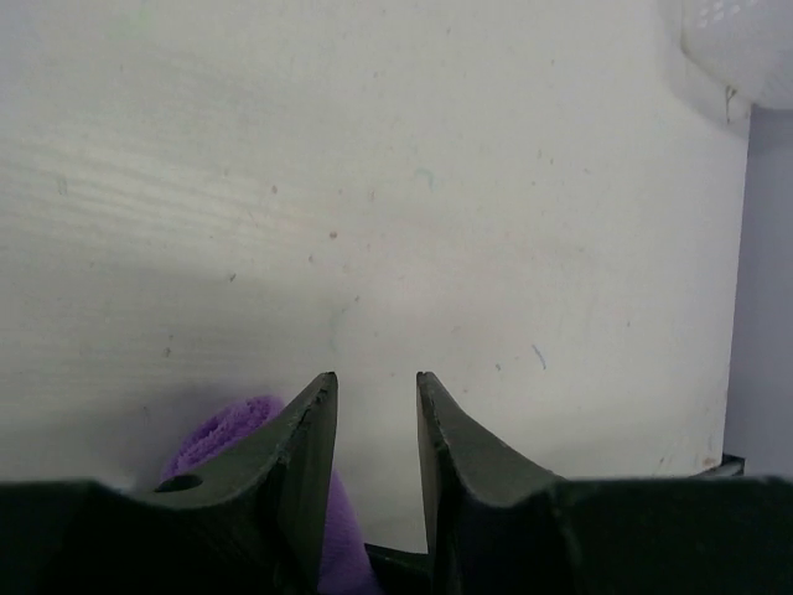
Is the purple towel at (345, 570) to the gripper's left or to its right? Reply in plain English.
Confirmed: left.
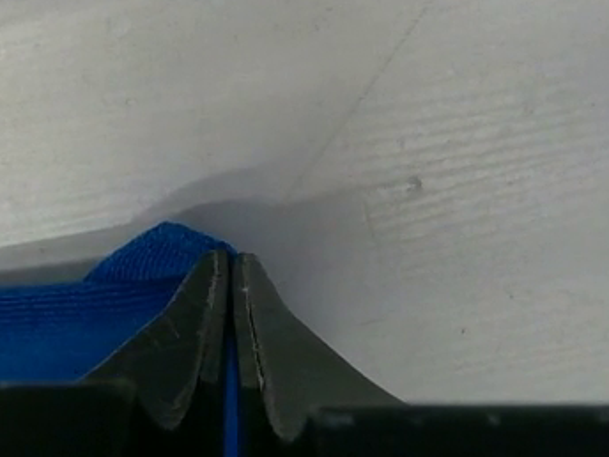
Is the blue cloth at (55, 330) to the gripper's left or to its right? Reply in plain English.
Confirmed: left.
